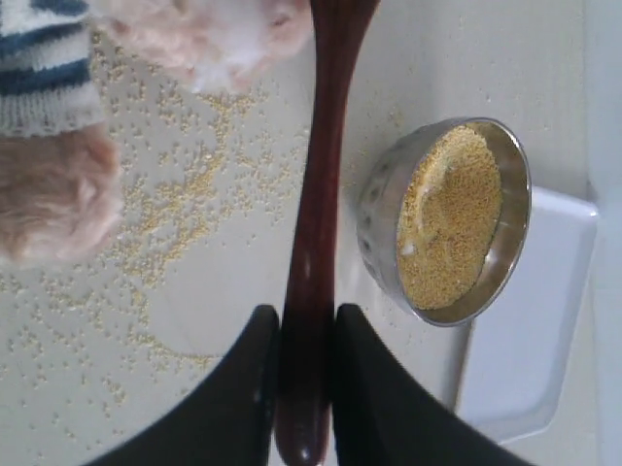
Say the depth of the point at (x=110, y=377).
0.258 m

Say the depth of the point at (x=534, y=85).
0.442 m

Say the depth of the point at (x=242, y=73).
0.173 m

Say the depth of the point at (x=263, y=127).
0.285 m

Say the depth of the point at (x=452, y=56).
0.371 m

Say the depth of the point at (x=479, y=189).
0.347 m

